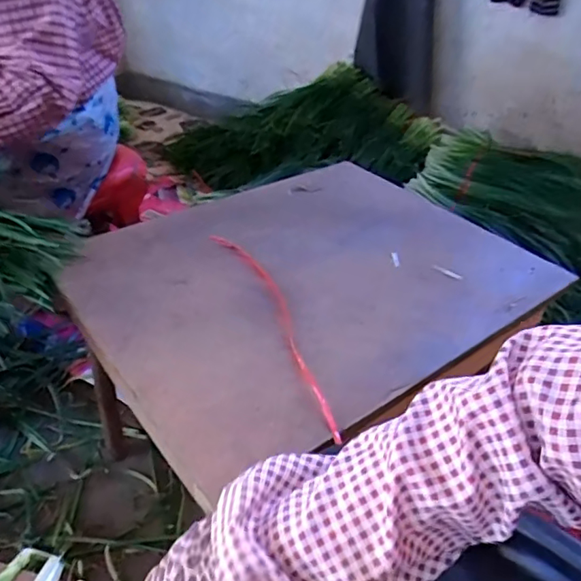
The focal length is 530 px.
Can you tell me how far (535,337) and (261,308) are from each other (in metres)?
0.366

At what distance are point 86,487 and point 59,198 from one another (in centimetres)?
53.5

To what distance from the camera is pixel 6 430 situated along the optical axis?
95.6 cm

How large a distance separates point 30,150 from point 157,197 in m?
0.725

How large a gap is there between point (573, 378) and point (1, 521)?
863 millimetres

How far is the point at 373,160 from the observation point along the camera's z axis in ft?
5.041

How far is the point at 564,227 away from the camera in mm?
1299

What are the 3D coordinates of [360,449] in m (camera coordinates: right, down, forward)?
(0.048, 0.110, 0.369)

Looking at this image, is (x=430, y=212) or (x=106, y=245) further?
(x=430, y=212)

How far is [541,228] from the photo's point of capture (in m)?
1.284

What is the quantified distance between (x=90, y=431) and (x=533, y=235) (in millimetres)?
1065

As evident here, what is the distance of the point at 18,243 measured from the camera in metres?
0.664

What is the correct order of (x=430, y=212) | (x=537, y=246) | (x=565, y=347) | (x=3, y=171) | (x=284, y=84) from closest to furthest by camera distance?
(x=565, y=347), (x=430, y=212), (x=3, y=171), (x=537, y=246), (x=284, y=84)

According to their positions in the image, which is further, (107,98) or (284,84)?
(284,84)

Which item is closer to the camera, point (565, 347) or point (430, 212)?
point (565, 347)

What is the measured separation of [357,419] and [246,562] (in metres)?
0.221

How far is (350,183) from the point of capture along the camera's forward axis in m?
0.961

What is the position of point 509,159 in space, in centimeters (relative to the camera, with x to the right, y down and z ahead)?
(64.2, -38.4, 156.7)

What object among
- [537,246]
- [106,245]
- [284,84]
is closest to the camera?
[106,245]

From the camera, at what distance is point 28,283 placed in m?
0.665

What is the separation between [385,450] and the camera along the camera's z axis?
35.0 centimetres

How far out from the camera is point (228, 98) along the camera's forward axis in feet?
7.222

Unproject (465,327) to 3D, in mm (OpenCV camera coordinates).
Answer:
(211, 45, 642)
